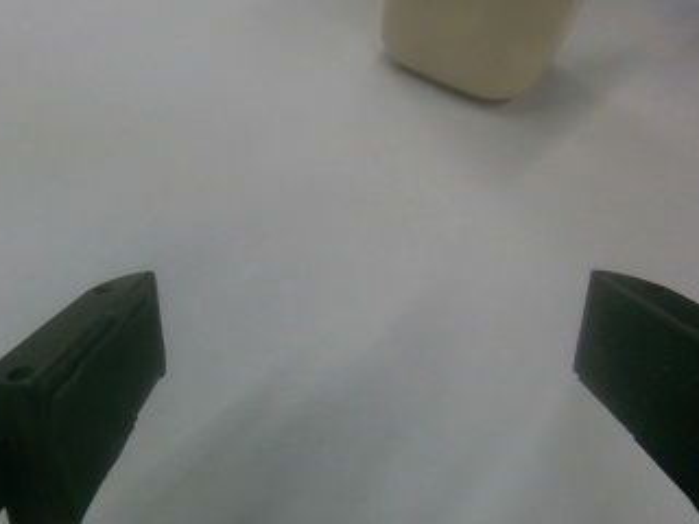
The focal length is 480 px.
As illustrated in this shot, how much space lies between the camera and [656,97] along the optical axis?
0.258 metres

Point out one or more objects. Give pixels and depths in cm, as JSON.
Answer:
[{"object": "cream square cup", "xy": [481, 44], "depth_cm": 20.9}]

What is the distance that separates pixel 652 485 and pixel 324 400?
0.093m

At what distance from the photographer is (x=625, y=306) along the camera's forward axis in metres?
0.077

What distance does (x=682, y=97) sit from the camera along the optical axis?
0.261 meters

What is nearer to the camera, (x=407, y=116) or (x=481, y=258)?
(x=481, y=258)

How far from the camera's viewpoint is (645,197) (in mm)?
207

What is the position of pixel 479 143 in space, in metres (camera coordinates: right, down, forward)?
(0.058, -0.054, 0.217)

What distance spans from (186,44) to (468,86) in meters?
0.143

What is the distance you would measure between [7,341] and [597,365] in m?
0.154

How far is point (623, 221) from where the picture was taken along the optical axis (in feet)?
0.645

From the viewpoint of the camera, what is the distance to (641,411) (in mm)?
78

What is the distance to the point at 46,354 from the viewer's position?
63mm

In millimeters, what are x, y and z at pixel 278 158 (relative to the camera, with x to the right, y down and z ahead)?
(-30, -43, 195)

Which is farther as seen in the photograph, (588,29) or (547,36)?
(588,29)

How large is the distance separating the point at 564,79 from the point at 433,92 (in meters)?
0.077

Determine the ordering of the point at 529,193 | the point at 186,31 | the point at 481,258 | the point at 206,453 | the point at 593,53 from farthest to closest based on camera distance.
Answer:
the point at 593,53 > the point at 186,31 > the point at 529,193 > the point at 481,258 > the point at 206,453

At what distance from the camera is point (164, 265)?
0.518ft
